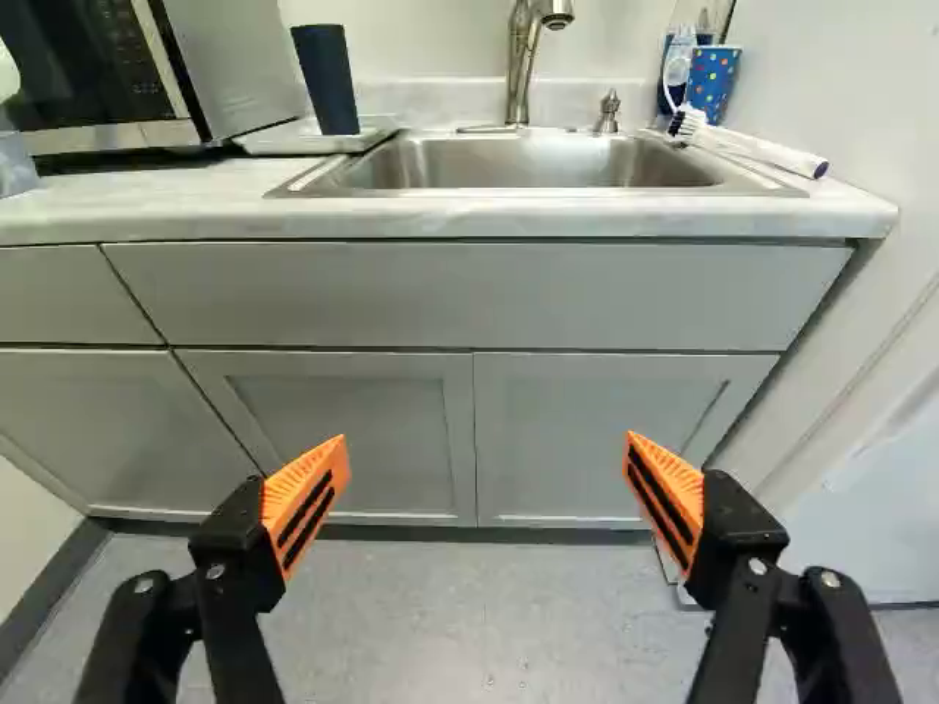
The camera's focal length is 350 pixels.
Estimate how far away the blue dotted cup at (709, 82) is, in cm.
64.4
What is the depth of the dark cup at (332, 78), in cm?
56.2
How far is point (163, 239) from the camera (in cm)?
40.9
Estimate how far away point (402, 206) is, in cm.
38.1
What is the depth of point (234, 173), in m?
0.49
